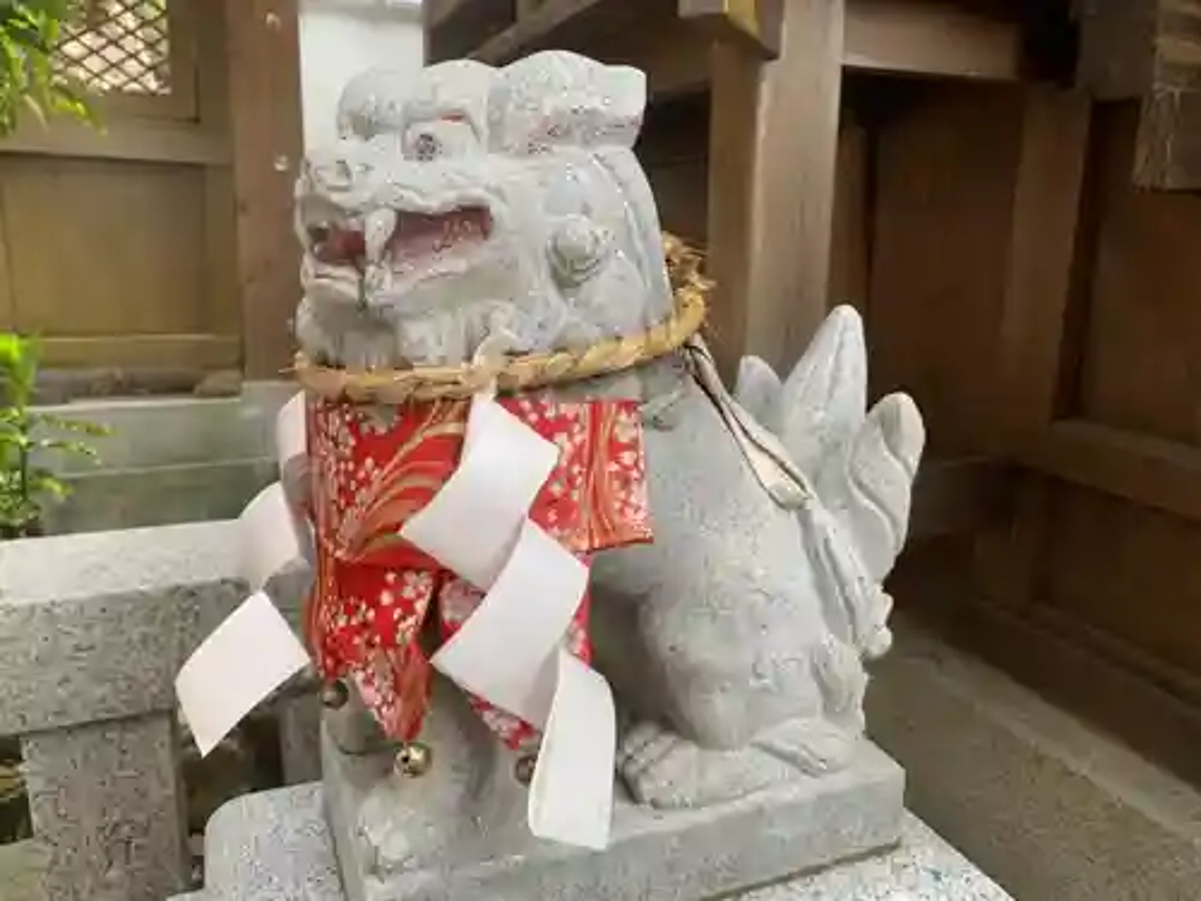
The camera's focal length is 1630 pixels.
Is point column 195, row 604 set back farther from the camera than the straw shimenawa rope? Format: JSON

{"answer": true}

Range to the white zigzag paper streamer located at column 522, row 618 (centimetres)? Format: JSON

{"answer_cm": 111.3}

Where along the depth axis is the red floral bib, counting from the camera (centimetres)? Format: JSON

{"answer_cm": 114.2}

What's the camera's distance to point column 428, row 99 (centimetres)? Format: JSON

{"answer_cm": 111.2}

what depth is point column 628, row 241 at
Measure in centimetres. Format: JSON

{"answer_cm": 116.0}

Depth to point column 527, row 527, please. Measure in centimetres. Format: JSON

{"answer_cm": 111.3}

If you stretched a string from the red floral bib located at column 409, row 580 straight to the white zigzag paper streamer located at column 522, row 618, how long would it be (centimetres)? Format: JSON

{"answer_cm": 8.9}

